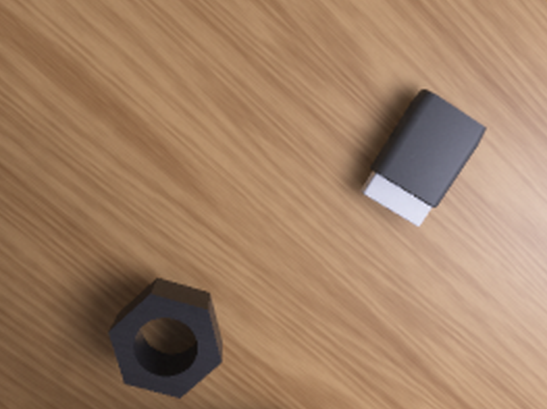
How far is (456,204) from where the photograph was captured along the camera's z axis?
22.8cm

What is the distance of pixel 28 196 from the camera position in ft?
0.702

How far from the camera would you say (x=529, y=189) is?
9.01 inches

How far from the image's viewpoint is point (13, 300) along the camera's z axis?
220mm

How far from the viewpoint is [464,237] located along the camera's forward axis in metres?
0.230

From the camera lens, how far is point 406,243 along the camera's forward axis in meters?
0.229

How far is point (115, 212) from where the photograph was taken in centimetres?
21.8

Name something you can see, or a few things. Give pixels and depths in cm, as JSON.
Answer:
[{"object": "nut", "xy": [154, 362], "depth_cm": 21.8}, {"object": "plug", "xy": [423, 156], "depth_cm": 21.2}]

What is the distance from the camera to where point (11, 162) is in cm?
21.1
